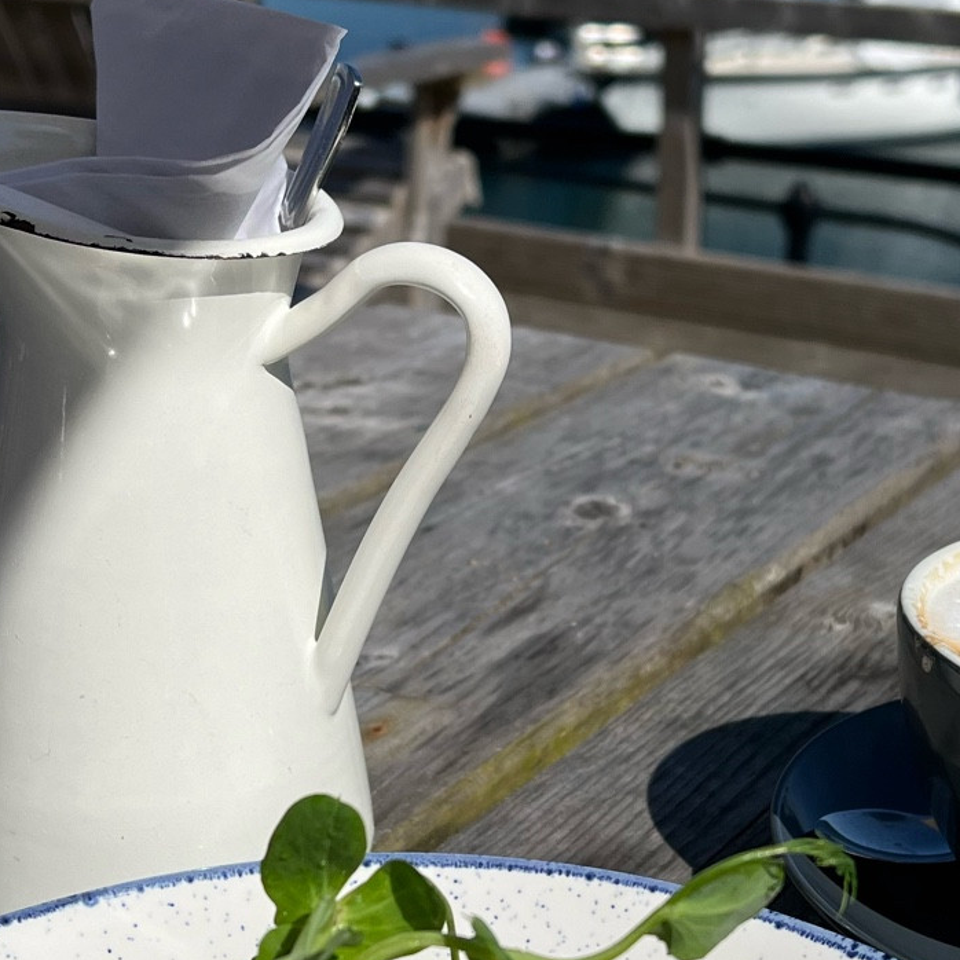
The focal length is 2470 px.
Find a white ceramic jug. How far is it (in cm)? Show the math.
Position in the image: (157, 557)
Edges: (63, 893), (317, 200)
Size in pixels = sqrt((317 - 63)**2 + (893 - 200)**2) = 738 px
True size ~ 14.2 cm
Distance = focal length * true size / size in pixels = 2470 * 14.2 / 738 = 47.5 cm
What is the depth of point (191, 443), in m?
0.472
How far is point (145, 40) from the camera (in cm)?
51.1
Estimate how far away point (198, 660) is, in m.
0.477
